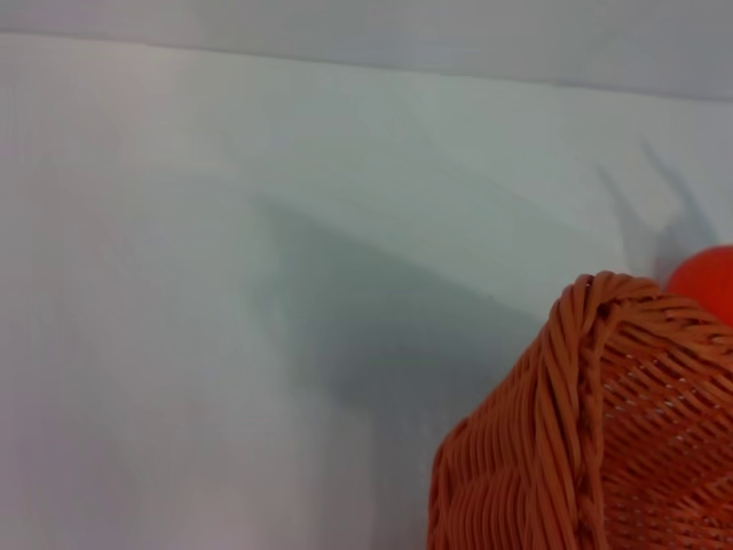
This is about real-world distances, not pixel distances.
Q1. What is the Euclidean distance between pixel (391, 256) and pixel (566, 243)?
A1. 0.122 m

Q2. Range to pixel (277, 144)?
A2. 0.352 m

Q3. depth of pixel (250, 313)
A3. 0.306 m

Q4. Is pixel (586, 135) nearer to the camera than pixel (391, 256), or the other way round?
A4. pixel (391, 256)

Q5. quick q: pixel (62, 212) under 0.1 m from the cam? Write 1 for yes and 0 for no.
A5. 0

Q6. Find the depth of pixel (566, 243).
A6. 0.419 m

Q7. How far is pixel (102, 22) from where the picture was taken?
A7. 0.310 m

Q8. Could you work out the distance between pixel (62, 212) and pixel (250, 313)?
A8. 0.086 m

